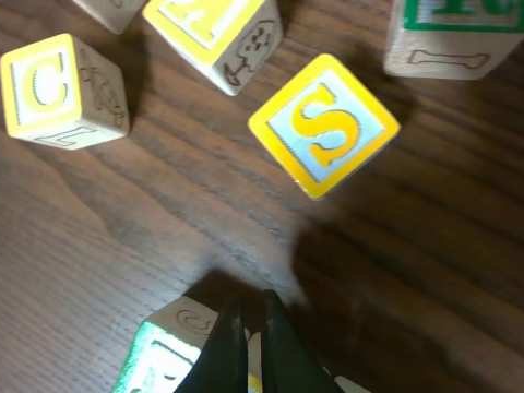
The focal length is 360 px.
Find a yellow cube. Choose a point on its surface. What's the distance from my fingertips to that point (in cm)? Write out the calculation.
Where the fingertips would meet: pixel (242, 324), depth ≈ 9.5 cm
Yellow cube: pixel (323, 124), depth ≈ 9.6 cm
Ahead = object depth - fingertip depth = 9.6 - 9.5 = 0.1 cm
Right of the fingertips ≈ 2.2 cm
Down from the fingertips ≈ -5.4 cm
Total distance = √(ahead² + right² + down²) = √(0.1² + 2.2² + (-5.4)²) = 5.8 cm
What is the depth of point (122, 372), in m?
0.11
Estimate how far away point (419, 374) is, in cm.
11.4
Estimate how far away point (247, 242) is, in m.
0.13
